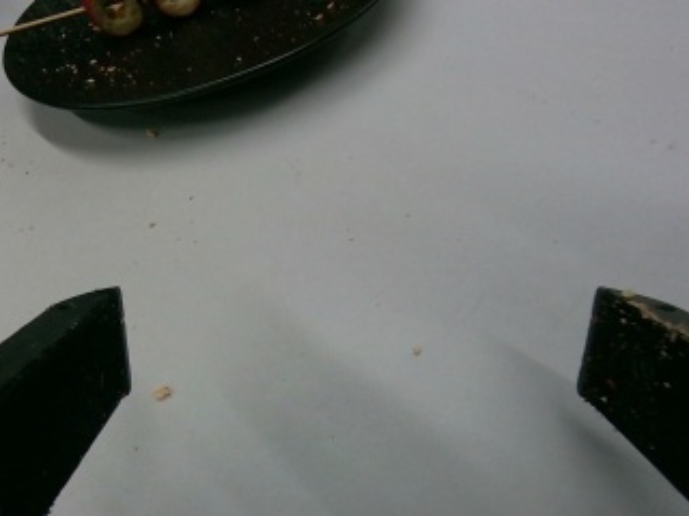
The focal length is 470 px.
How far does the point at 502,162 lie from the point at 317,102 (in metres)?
0.080

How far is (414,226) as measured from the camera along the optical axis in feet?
0.483

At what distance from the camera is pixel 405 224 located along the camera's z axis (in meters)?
0.149

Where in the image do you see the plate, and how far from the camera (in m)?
(177, 65), 0.206 m

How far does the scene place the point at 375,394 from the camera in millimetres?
117

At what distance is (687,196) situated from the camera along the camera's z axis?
0.459 ft

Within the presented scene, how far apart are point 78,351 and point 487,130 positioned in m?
0.148

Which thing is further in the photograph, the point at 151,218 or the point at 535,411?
the point at 151,218

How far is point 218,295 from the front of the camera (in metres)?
0.142

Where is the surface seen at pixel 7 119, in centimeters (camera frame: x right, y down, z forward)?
(-17.3, -7.2, 22.7)

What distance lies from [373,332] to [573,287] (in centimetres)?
5.4

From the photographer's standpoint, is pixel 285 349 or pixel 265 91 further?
pixel 265 91

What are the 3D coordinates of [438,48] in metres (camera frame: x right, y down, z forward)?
(0.040, -0.090, 0.204)

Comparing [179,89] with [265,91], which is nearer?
[179,89]

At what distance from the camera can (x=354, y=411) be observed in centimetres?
11.5

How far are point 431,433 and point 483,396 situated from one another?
0.60 inches

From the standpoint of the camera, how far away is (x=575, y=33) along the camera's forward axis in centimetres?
19.5

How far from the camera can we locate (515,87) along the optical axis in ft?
0.592
